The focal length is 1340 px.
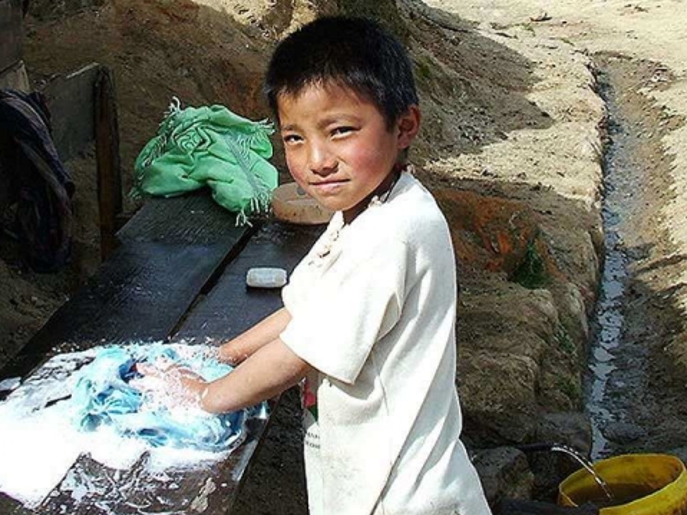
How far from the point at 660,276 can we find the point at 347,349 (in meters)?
7.51

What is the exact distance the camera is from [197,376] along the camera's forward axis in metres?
3.28

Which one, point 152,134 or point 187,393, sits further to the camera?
point 152,134

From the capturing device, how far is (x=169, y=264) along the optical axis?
490cm

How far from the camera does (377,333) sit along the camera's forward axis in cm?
264

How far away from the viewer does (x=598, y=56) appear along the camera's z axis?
18386 mm

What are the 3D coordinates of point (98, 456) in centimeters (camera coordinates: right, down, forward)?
(-58, 47, 315)

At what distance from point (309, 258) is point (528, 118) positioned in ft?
37.1

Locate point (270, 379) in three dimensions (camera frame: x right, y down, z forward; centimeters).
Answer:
(-15, 25, 279)

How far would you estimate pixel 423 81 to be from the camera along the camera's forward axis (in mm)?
13594

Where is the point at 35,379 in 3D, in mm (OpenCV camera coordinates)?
(-834, 330, 3630)

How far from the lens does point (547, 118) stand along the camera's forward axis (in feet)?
45.9

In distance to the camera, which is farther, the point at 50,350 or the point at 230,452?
the point at 50,350

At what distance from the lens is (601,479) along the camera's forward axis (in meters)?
5.43

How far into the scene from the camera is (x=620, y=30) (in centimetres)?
2036

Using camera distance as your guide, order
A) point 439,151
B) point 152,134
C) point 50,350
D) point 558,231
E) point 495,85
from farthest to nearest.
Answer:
point 495,85
point 439,151
point 558,231
point 152,134
point 50,350

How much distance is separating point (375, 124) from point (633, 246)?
8.32 meters

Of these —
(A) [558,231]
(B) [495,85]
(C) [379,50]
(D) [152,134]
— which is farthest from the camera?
(B) [495,85]

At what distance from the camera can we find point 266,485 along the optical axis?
555cm

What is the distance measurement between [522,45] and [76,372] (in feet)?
50.4

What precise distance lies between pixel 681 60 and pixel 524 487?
517 inches

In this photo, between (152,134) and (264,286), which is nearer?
(264,286)

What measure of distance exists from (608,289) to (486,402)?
372cm
